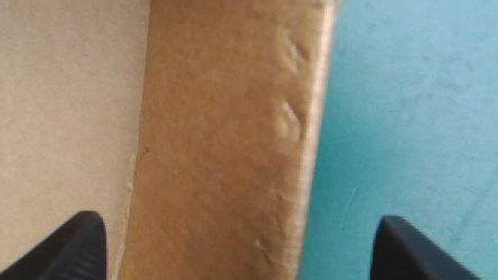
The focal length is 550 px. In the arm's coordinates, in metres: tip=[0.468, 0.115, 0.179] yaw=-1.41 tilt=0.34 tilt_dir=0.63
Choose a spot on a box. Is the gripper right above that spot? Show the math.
Box: at (113, 54)
Going straight down, the gripper lands at: (271, 176)
Offset right in the image ~ -0.055 m
Offset up in the image ~ 0.045 m
Image right, in the arm's axes = (cos(yaw), sin(yaw)) = (cos(-1.41), sin(-1.41)) = (0.160, -0.987)
Image up, in the arm's axes = (-sin(yaw), cos(yaw)) = (0.987, 0.160)
Move = offset right * image right + offset up * image up = -0.055 * (0.160, -0.987) + 0.045 * (0.987, 0.160) = (0.036, 0.061) m
New position = tip + move = (0.468, 0.115) + (0.036, 0.061) = (0.504, 0.176) m
Length of the move = sqrt(0.036**2 + 0.061**2) = 0.071 m
Lined up (within 0.02 m)? 0.071 >= 0.02, so no
